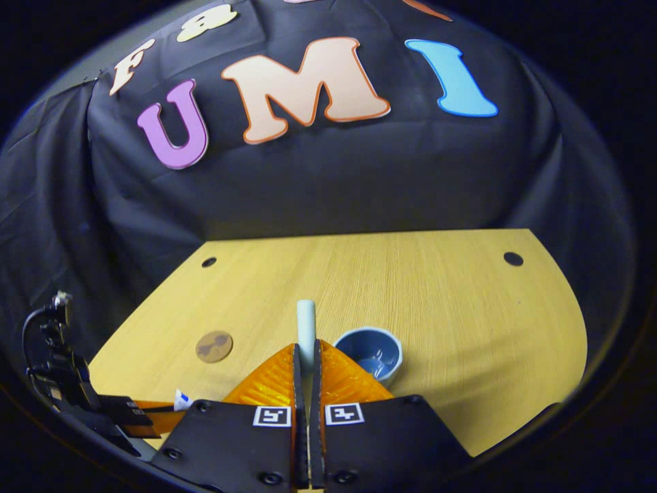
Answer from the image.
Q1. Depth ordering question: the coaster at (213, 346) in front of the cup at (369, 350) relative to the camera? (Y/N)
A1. N.

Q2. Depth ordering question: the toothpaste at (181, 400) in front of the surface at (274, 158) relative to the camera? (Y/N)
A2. Y.

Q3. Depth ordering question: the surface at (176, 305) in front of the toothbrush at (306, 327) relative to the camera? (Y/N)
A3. N.

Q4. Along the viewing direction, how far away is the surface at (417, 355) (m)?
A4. ~0.268 m.

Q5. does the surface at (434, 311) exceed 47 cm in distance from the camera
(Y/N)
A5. N.

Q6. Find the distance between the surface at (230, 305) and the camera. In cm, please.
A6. ~43.8 cm.

